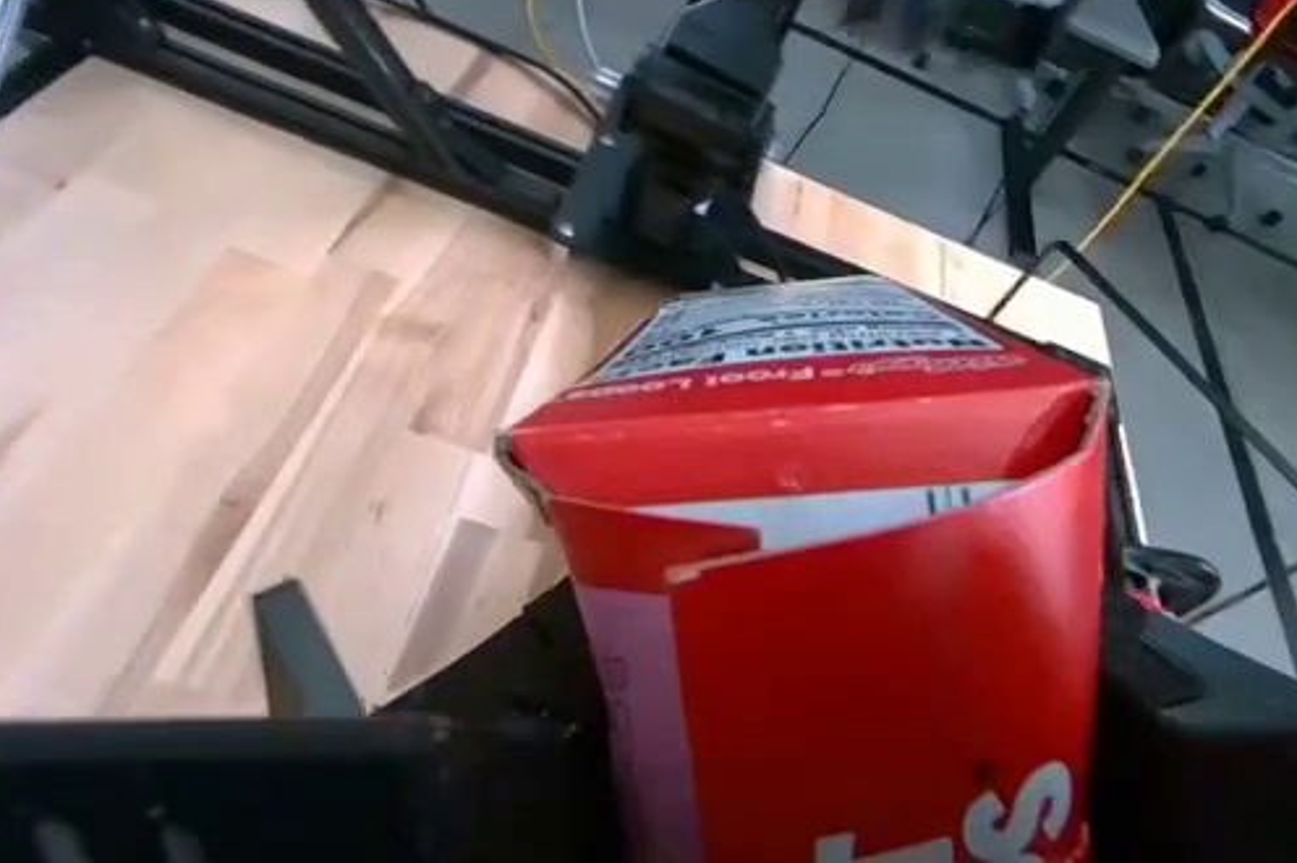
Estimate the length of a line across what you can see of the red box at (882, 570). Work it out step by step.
True span ≈ 4.0 cm
Endpoints: (571, 570), (1099, 570)
Span in pixels = 1099 − 571 = 528 px
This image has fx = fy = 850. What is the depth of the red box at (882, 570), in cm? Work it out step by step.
Depth = focal length × true span / span in pixels = 850 × 4.0 / 528 = 6.4 cm
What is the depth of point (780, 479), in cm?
6.0
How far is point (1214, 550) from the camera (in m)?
2.029
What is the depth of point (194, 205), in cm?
47.7
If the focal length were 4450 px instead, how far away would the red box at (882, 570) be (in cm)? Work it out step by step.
Depth = focal length × true span / span in pixels = 4450 × 4.0 / 528 = 33.7 cm
